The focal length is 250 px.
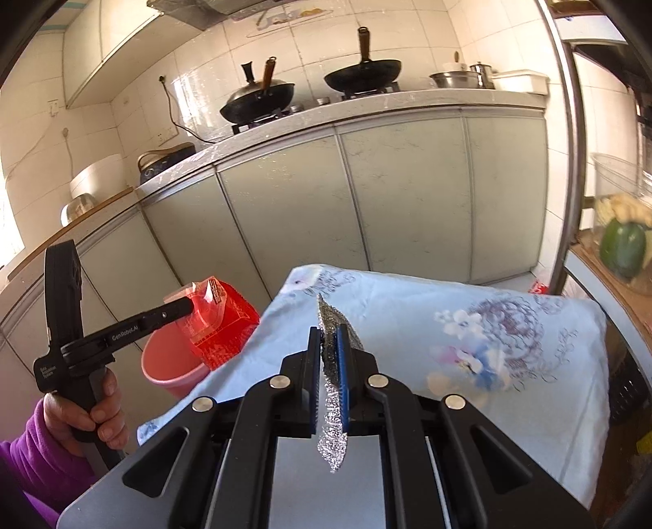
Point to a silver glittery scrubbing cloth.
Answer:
(332, 431)

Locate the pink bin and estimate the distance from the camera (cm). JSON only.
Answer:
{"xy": [171, 370], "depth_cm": 42.4}

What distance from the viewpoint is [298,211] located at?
77.5 cm

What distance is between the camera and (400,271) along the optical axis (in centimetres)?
88.1

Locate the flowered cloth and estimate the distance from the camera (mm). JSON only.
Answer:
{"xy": [448, 325], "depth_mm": 293}

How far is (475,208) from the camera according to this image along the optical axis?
729mm

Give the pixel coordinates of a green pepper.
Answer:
(623, 248)

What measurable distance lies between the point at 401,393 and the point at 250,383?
0.920 feet

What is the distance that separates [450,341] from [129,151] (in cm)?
189.0

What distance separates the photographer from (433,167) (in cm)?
67.2

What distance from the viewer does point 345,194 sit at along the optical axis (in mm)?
739

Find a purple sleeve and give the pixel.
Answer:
(49, 443)

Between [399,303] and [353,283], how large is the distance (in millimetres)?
86

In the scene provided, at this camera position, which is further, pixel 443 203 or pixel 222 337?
pixel 443 203

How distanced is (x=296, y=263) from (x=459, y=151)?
2.184 ft

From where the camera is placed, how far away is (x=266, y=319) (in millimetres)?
387

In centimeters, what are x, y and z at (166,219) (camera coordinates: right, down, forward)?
(-60.3, -18.6, 79.5)

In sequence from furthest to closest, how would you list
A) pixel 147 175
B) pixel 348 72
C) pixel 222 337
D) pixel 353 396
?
1. pixel 147 175
2. pixel 348 72
3. pixel 222 337
4. pixel 353 396

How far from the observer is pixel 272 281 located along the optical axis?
92.8cm

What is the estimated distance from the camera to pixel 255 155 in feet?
2.225

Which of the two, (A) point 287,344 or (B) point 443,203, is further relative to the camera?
(B) point 443,203

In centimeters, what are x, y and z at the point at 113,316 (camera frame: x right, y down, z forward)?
(-68.2, 15.4, 57.6)
